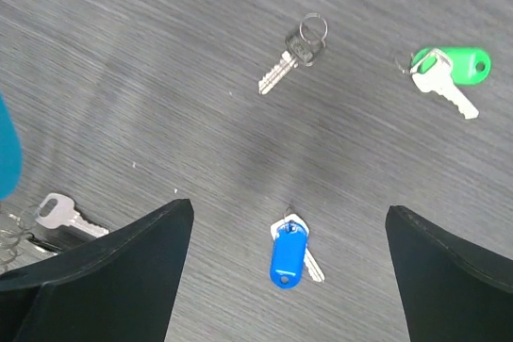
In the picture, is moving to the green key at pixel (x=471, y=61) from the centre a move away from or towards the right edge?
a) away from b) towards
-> b
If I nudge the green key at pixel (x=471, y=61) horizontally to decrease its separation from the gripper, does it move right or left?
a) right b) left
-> b
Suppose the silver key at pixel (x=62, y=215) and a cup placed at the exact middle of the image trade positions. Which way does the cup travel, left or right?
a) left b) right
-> a
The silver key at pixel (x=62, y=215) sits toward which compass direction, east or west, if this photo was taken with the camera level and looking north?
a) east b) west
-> b
